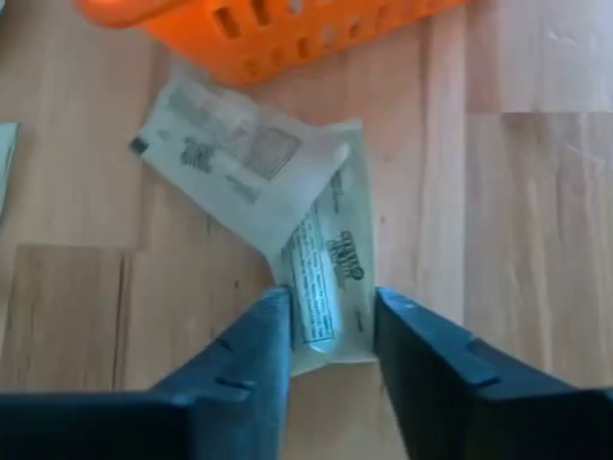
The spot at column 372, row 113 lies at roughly 10.8 cm from the camera.
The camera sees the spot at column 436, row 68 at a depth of 10.8 cm.
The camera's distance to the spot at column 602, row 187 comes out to 10.2 cm.
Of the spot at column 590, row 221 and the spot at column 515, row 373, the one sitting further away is the spot at column 590, row 221.
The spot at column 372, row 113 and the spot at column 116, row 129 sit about 6.9 cm from each other.
